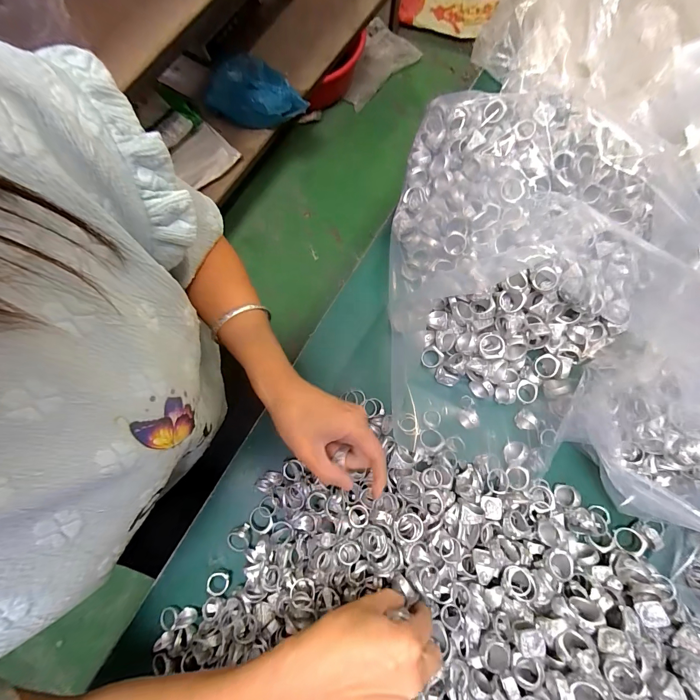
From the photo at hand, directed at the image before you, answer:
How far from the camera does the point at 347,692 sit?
0.232 m

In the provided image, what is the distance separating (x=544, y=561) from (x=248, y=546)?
0.970 feet

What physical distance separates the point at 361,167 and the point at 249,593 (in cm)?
128.8

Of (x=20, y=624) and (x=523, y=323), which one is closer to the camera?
(x=20, y=624)

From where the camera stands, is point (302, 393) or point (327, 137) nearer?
point (302, 393)

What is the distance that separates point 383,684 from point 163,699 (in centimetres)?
15.8

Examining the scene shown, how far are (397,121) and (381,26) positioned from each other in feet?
1.343

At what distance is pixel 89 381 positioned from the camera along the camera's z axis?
196 mm

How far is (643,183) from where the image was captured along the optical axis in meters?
0.382

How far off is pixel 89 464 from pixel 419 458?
29.1 cm

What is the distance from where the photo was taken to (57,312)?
0.590 feet

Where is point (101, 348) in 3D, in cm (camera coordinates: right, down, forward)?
(-14.3, -0.1, 19.9)

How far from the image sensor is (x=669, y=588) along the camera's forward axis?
0.348 metres

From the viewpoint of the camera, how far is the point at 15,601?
0.192 m

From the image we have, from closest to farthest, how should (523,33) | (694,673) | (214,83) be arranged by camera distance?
(694,673) < (523,33) < (214,83)

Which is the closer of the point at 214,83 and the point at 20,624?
the point at 20,624

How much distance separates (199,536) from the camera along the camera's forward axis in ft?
1.205

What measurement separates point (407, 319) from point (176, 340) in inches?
9.74

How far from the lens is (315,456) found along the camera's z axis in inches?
11.10

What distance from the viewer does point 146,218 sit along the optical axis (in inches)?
8.84

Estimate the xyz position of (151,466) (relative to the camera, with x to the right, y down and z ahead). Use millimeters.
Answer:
(-137, 80, 238)

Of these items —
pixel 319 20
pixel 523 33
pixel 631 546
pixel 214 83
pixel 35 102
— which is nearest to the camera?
pixel 35 102

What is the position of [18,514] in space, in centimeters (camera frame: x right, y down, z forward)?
(-17.0, 8.5, 17.7)
